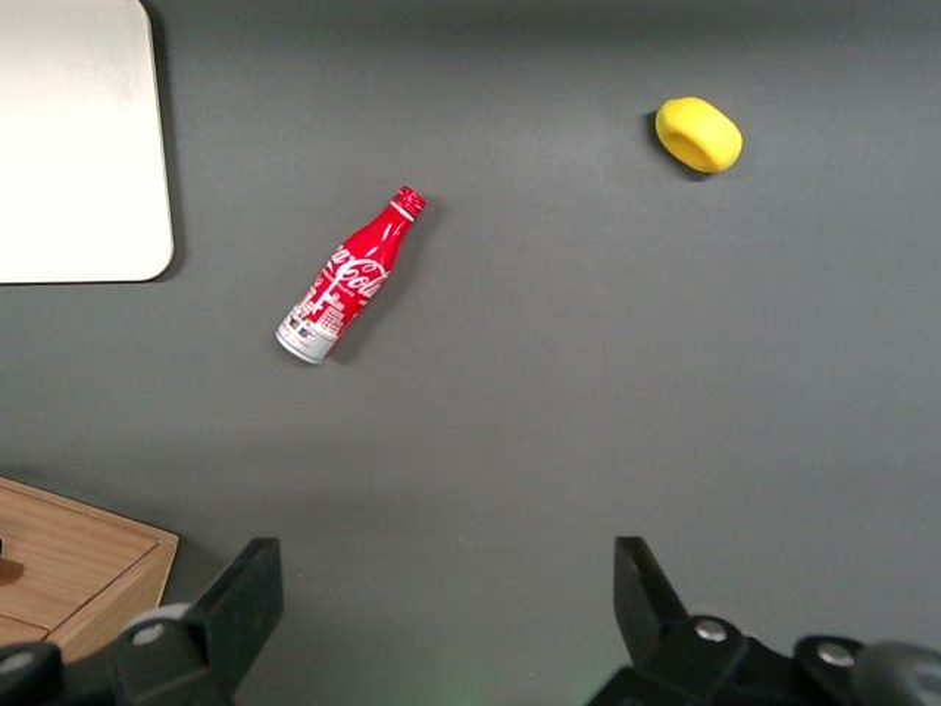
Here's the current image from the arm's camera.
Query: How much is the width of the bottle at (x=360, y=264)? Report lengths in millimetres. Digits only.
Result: 50
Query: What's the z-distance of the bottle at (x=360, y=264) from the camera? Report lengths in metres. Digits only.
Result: 0.514
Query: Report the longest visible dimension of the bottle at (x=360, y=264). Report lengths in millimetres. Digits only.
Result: 188
